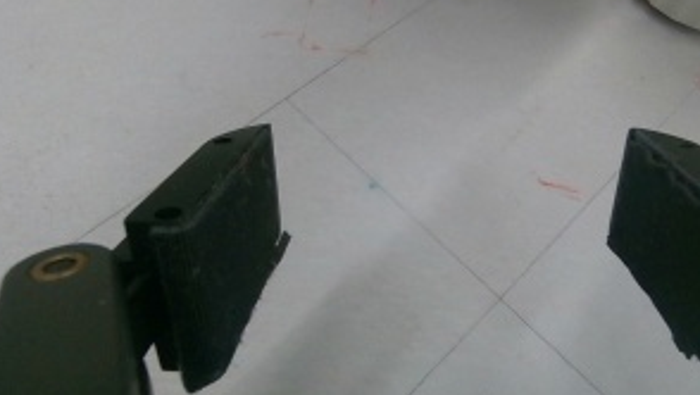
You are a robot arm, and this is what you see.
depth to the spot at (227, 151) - 10.0 cm.
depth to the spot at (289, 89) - 17.5 cm.
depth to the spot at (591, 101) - 17.1 cm.
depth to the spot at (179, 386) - 13.2 cm.
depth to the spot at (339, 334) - 13.7 cm.
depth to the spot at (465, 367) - 13.1 cm.
